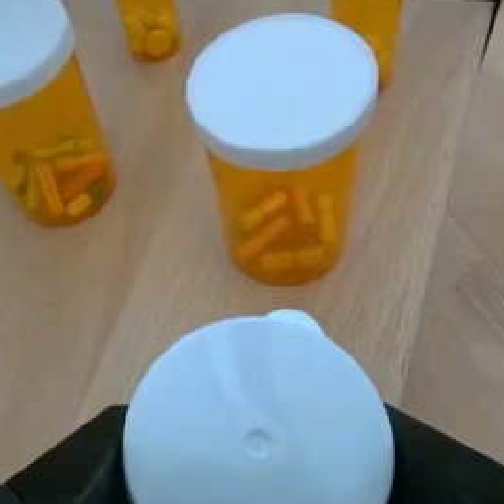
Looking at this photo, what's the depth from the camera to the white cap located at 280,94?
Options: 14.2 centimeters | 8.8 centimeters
14.2 centimeters
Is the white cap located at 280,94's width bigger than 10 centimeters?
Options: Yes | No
No
